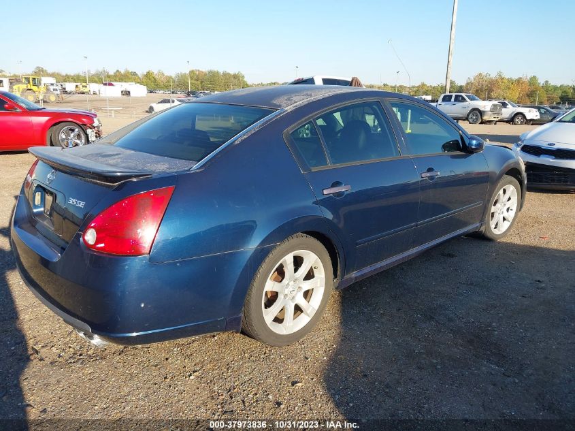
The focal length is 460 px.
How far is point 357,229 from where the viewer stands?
3148 millimetres

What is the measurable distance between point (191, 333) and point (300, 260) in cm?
83

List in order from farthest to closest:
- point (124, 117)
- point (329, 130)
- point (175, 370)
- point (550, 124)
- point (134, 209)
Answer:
point (124, 117)
point (550, 124)
point (329, 130)
point (175, 370)
point (134, 209)

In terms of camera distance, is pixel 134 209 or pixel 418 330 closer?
pixel 134 209

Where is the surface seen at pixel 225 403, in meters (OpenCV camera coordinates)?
(-0.32, 0.98, 2.40)

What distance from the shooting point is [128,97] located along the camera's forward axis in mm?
63375

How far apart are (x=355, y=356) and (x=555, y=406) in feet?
3.54

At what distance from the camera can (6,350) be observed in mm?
2768

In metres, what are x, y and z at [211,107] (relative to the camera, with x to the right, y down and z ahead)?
(-0.57, -0.80, 3.43)

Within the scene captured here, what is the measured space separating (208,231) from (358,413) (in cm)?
119

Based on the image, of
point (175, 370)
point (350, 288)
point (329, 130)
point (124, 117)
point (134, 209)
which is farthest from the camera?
point (124, 117)

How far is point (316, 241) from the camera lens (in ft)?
9.52

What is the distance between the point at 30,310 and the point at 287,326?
1851mm

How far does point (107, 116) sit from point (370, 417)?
2928 centimetres

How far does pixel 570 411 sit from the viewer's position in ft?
7.80

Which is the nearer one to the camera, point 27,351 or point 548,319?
point 27,351

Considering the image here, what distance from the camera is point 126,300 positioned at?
2.22 metres

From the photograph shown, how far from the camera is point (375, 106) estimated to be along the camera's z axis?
3.59 m

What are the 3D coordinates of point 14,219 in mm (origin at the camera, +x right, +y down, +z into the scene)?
(-1801, 27, 3047)

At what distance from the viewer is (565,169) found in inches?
274

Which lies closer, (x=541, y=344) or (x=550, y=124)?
(x=541, y=344)

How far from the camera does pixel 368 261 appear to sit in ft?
11.0

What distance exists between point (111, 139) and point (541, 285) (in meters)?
3.67
